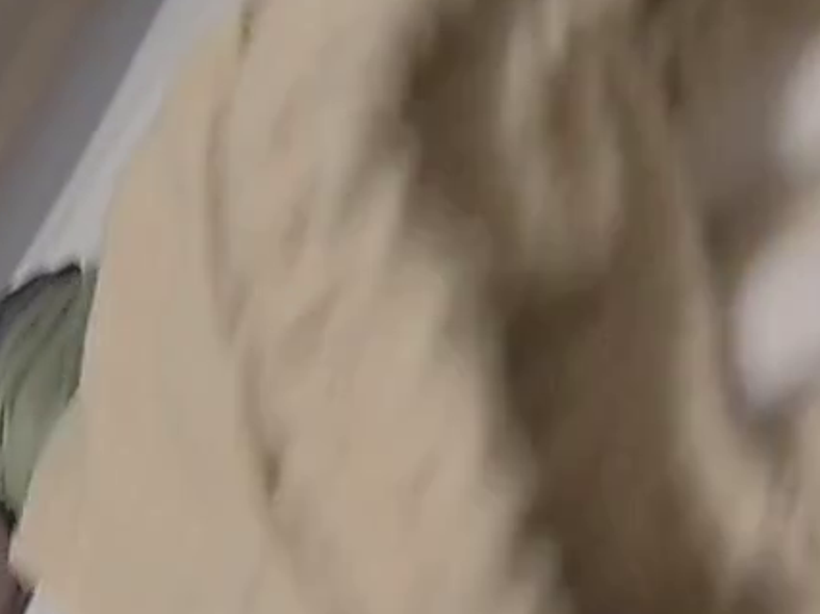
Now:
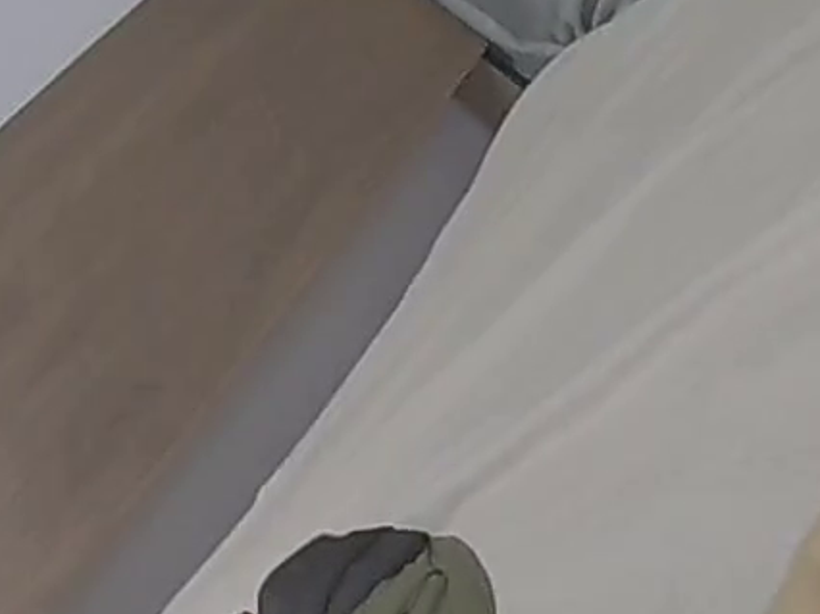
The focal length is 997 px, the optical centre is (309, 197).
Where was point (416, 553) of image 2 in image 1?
[59, 282]
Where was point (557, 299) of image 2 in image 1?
[213, 25]
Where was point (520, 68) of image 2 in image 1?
out of view
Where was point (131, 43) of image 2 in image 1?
out of view
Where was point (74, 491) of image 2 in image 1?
out of view
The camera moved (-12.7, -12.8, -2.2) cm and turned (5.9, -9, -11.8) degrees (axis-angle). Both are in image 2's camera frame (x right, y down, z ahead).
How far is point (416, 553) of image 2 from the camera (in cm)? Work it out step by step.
In image 1: (59, 282)
Lens distortion: too large to triangulate
Depth by eye ≈ 57.4 cm
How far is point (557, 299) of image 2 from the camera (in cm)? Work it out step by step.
In image 1: (213, 25)
Lens distortion: small
Corrected for the turn = (213, 25) rotated by (-5.9, 9, 11.8) degrees = (395, 129)
Shift in y = 129 - 299 = -170 px
Pixels from centre = 129 - 197 = -68 px
Depth = (focal length × move down - pixels from centre × move ahead) / shift = (997 × (-12.8) - (-68) × (-2.2)) / (-170) = (-12761.6 - 149.6) / (-170) = -12911.2 / (-170) = 75.9 cm
